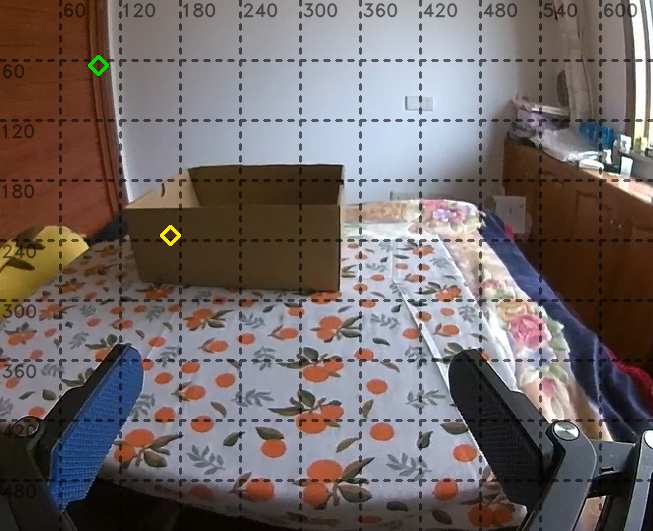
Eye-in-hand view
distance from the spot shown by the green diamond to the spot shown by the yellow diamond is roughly 111.9 cm
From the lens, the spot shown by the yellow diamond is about 46.8 cm away.
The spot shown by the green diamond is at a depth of 104.7 cm.
